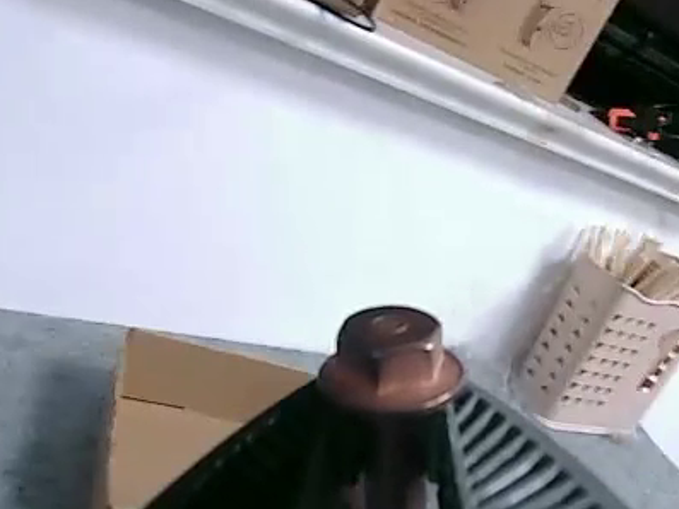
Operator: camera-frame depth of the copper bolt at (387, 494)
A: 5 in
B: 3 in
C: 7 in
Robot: A
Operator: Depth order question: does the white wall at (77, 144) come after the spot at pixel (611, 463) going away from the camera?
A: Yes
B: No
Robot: B
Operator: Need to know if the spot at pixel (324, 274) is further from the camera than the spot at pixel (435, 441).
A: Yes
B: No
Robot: A
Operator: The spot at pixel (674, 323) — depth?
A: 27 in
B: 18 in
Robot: A
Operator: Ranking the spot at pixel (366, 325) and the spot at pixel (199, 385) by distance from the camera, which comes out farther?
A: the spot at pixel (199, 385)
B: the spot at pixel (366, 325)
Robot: A
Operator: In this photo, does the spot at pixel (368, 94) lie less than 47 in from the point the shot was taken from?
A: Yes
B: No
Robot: A
